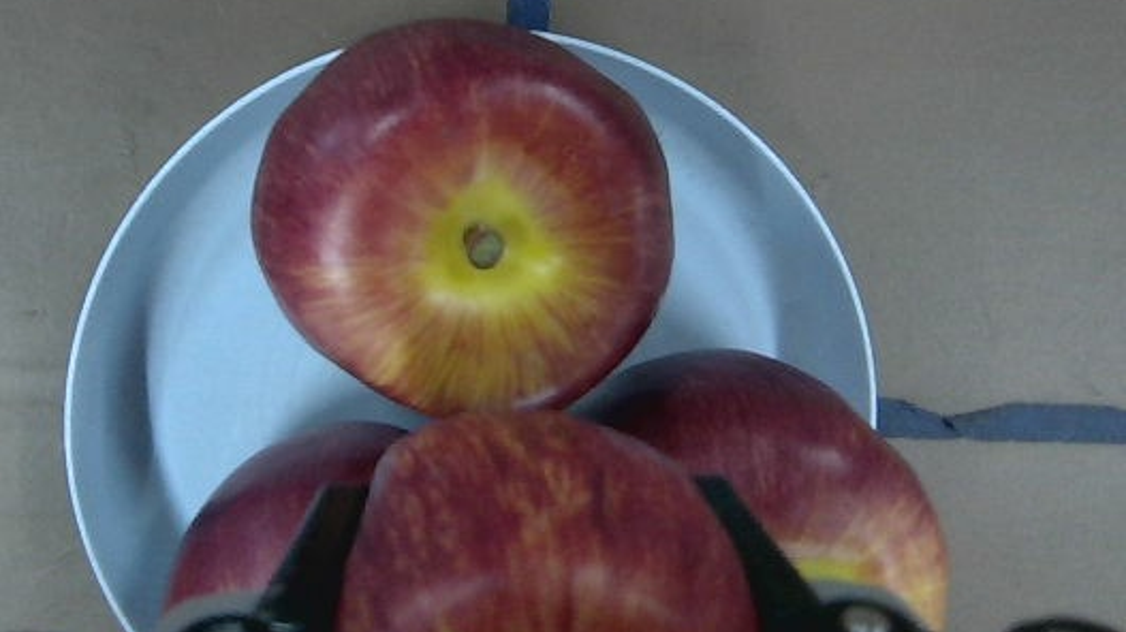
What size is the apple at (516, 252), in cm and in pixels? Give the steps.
True size ≈ 7.4 cm
Edge pixels: (299, 97), (638, 339)
Size in pixels = √((638 − 299)² + (339 − 97)²) = 417 px
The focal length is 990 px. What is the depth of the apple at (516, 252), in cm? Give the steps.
Depth = focal length × true size ÷ size in pixels = 990 × 7.4 ÷ 417 = 17.6 cm
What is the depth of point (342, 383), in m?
0.235
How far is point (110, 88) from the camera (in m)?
0.233
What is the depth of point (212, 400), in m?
0.237
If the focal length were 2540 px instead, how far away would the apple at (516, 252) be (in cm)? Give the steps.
Depth = focal length × true size ÷ size in pixels = 2540 × 7.4 ÷ 417 = 45.1 cm
